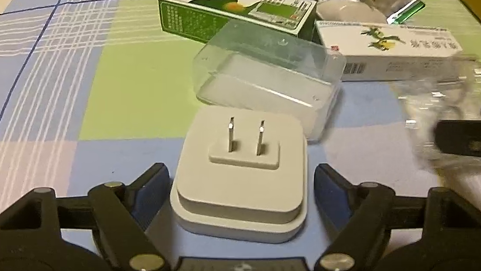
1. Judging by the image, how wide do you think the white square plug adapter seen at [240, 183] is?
6 centimetres
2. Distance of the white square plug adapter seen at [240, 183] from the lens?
13 centimetres
